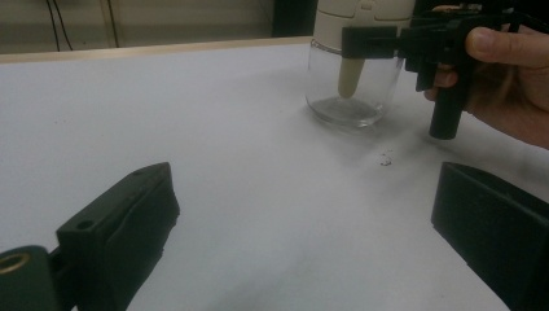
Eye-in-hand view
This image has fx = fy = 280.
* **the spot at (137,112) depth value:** 25 cm
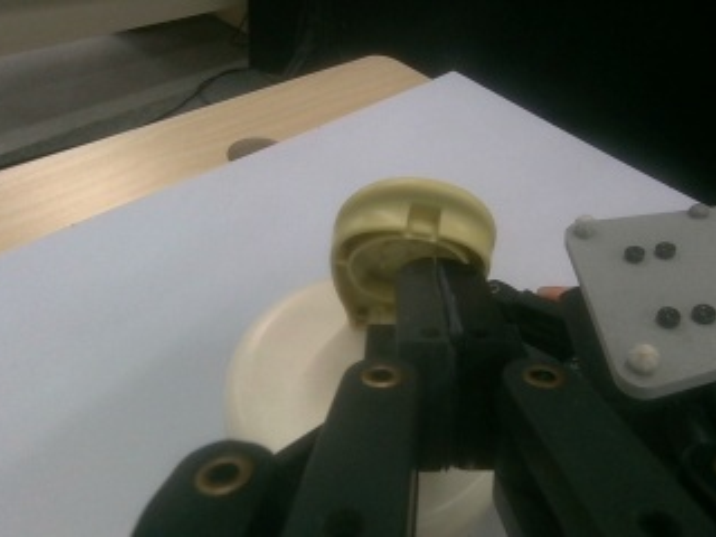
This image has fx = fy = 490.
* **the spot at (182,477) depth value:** 6 cm
